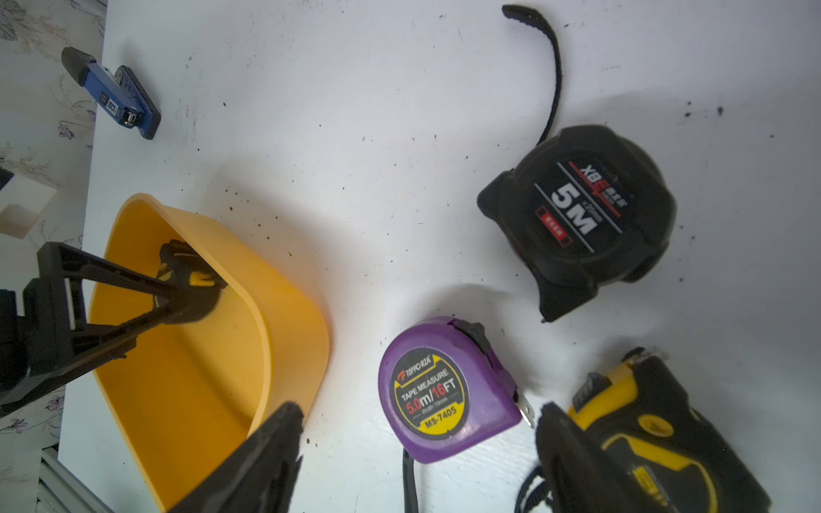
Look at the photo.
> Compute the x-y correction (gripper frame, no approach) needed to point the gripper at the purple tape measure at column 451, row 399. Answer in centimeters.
2.0 to the right and 4.1 down
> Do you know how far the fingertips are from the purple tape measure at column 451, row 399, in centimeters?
6.0
